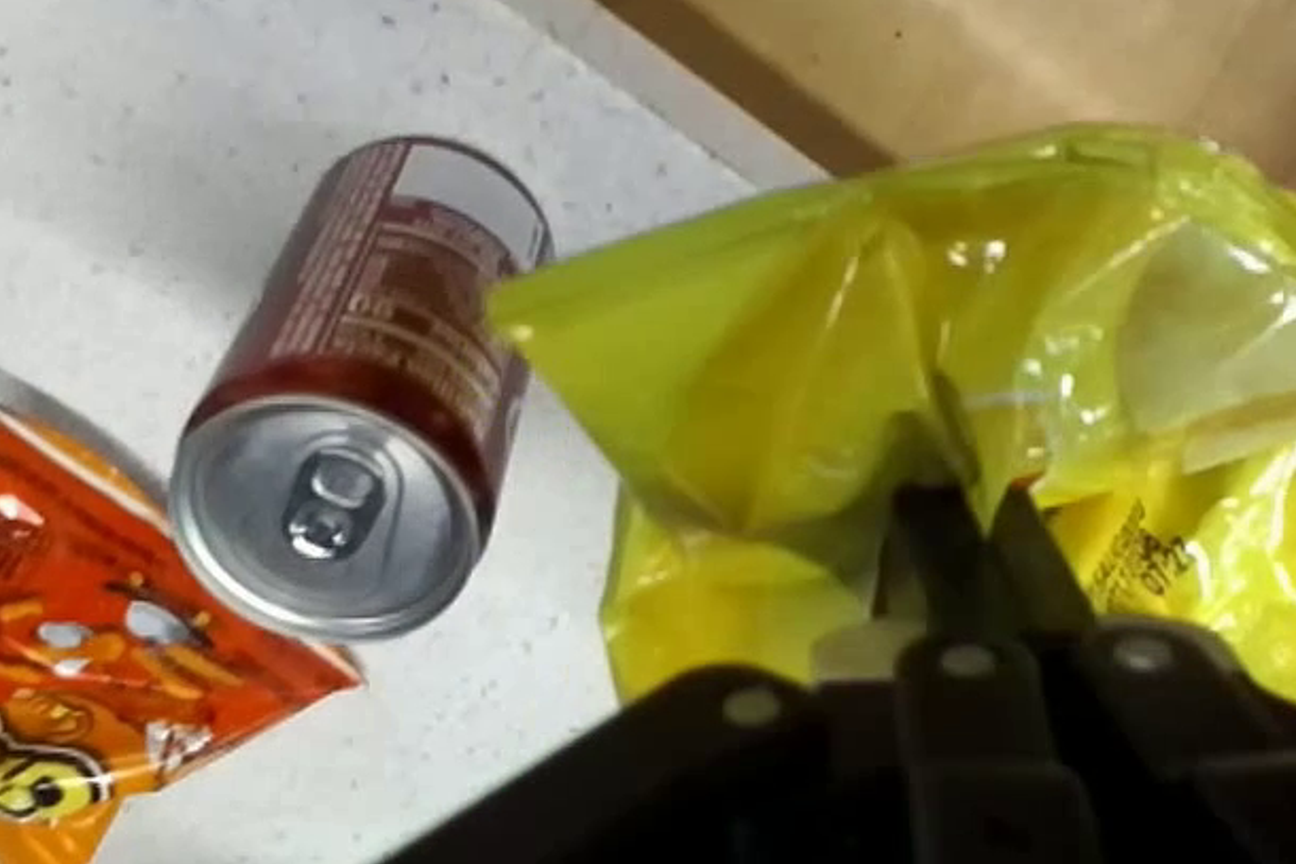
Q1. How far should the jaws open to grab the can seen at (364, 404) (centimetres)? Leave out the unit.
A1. 5.2

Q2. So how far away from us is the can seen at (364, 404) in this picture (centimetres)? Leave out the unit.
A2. 25.6

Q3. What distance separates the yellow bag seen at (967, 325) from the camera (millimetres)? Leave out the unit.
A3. 161

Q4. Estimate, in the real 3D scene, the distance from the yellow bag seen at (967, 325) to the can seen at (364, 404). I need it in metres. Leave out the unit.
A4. 0.126

